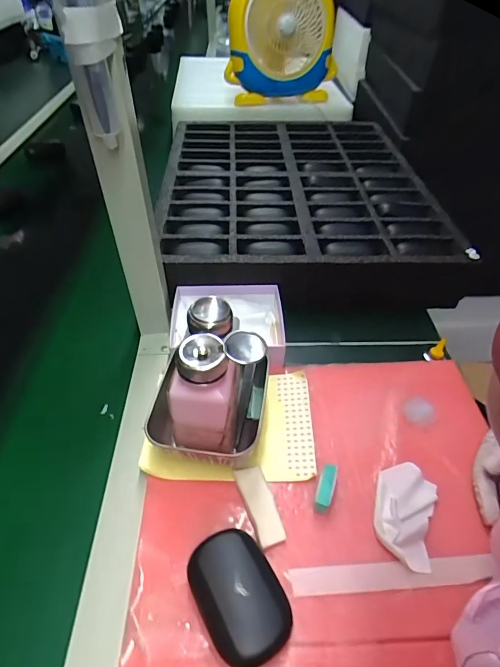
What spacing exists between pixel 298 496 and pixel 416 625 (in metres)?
0.124

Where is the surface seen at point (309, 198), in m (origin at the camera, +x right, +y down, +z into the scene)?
(0.094, -0.212, 0.645)

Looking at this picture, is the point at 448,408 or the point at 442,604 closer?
the point at 442,604

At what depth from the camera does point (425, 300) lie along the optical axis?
55.8 cm

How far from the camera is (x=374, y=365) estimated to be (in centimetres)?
48.0

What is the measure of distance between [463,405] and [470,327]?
699 mm

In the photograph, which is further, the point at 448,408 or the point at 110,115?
the point at 448,408

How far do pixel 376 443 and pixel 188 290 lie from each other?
0.957 ft

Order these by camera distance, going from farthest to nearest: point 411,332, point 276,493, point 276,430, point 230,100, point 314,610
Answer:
point 230,100 → point 411,332 → point 276,430 → point 276,493 → point 314,610

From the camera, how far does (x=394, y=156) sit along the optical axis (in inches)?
30.02

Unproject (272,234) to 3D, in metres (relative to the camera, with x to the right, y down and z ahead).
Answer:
(0.031, -0.135, 0.560)

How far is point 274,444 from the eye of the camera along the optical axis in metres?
0.406

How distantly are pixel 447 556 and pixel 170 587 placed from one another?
0.225 m

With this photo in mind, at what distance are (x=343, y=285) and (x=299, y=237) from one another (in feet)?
0.294

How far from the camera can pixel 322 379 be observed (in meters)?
0.463

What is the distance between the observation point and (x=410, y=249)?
0.545m

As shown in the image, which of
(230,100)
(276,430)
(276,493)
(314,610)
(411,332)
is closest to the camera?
(314,610)

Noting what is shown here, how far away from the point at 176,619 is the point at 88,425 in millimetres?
225

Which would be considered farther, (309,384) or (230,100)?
(230,100)

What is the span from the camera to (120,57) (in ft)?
1.055

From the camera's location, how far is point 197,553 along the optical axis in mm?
310

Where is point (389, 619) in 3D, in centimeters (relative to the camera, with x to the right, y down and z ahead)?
(10.4, 21.4, 30.8)

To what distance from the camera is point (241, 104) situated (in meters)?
0.928
